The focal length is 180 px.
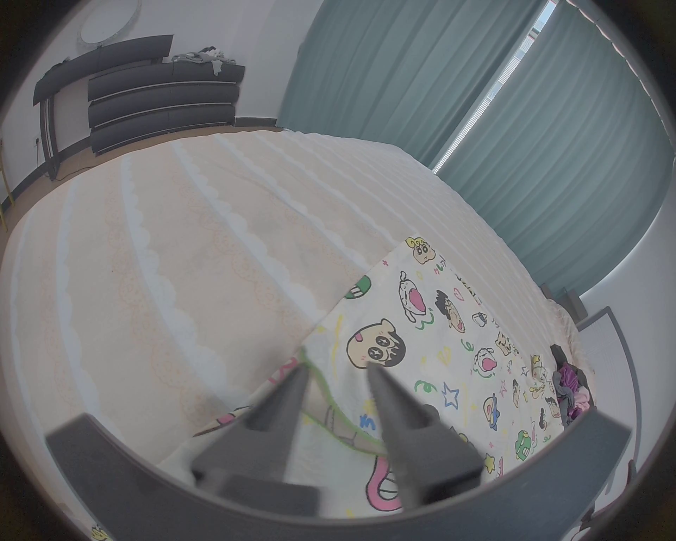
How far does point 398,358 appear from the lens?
0.11 m

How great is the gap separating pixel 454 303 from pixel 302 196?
219mm

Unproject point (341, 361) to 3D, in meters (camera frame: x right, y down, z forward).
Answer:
(0.003, 0.055, 0.104)

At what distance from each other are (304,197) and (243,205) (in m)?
0.07

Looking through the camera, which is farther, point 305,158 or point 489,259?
point 489,259

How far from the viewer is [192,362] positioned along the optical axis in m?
0.07

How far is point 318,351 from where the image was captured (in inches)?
4.18

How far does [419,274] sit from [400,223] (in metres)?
0.10

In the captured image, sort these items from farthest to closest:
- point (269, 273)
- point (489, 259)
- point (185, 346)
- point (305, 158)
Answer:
point (489, 259) → point (305, 158) → point (269, 273) → point (185, 346)

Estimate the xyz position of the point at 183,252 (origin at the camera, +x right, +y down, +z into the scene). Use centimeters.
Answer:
(-10.5, -1.2, 10.3)

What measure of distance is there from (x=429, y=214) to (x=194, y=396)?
0.43m

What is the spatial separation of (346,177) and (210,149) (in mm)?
212

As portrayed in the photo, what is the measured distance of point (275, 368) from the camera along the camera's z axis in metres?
0.09

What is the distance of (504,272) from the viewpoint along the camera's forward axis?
424mm

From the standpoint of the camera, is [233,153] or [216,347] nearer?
[216,347]

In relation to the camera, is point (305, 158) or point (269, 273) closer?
point (269, 273)

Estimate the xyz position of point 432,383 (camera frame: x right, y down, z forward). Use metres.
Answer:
(0.076, 0.089, 0.120)

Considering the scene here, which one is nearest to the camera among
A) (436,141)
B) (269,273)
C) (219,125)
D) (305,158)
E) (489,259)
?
(269,273)

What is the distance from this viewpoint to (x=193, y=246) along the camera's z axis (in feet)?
0.36

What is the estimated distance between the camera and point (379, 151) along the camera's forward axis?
0.56 meters

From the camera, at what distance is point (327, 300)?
0.429 feet

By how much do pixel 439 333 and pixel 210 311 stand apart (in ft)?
0.60

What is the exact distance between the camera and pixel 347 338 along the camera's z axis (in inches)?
4.56
